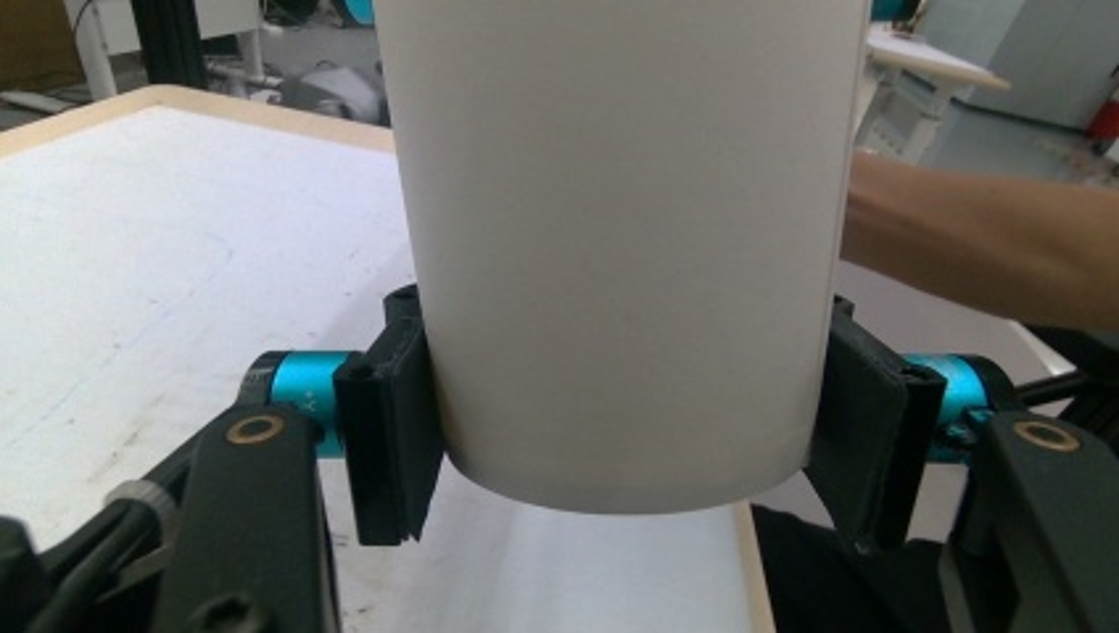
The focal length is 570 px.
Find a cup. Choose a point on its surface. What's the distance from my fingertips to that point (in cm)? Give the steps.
Where the fingertips would meet: at (611, 348), depth ≈ 11.2 cm
Cup: at (621, 251), depth ≈ 6.4 cm
Forward = object depth - fingertip depth = 6.4 - 11.2 = -4.8 cm
Right of the fingertips ≈ -0.3 cm
Down from the fingertips ≈ -1.4 cm
Total distance = √(forward² + right² + down²) = √((-4.8)² + (-0.3)² + (-1.4)²) = 5.0 cm
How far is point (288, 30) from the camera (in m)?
3.450
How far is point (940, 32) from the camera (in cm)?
444.5
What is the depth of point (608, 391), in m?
0.070
